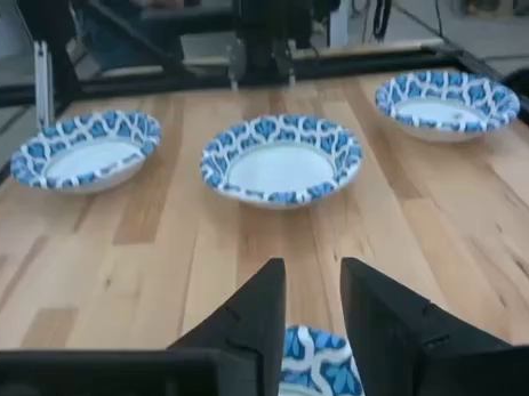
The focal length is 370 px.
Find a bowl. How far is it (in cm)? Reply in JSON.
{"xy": [88, 152], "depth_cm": 52.1}
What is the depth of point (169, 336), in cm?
29.6
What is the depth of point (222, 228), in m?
0.391
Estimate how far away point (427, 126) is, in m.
0.455
